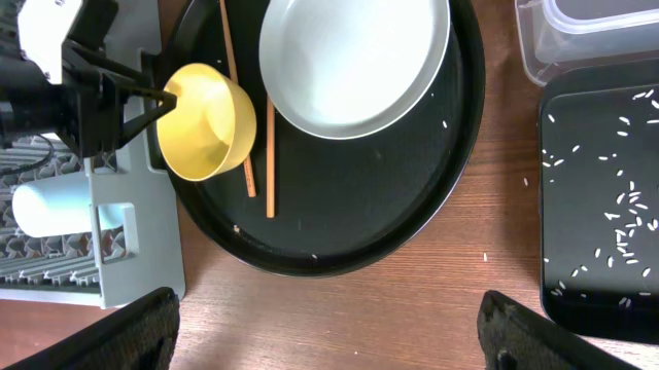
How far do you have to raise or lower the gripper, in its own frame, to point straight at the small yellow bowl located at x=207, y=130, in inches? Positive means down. 1.3
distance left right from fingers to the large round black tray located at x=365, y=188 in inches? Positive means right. 1.4
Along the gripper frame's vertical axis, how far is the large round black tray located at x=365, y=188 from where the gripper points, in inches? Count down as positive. 2.7
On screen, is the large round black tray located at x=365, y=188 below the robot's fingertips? no
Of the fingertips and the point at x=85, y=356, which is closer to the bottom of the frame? the point at x=85, y=356
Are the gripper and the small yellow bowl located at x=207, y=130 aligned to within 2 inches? no
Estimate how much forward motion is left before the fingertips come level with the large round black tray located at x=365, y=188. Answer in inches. 8.8
